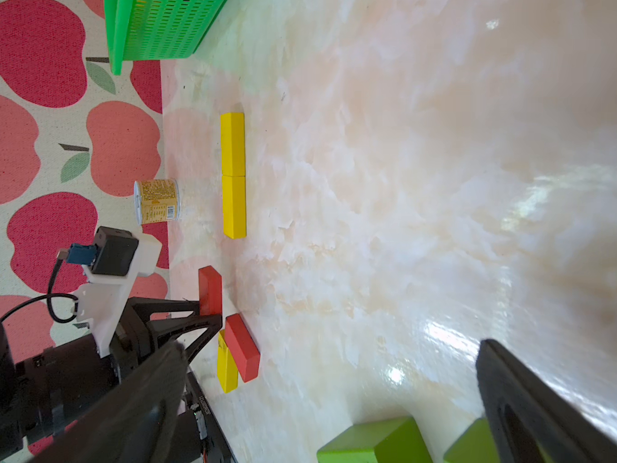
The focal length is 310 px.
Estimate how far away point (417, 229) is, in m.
0.152
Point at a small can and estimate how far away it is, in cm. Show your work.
Position in the image: (156, 201)
Opposite edges: (155, 179), (159, 222)
Size in pixels = sqrt((159 - 155)^2 + (222 - 179)^2) = 43 px
Actual size: about 7.4 cm
Depth = focal length * actual size / size in pixels = 310 * 7.4 / 43 = 53.3 cm
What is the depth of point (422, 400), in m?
0.154
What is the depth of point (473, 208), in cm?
12.9
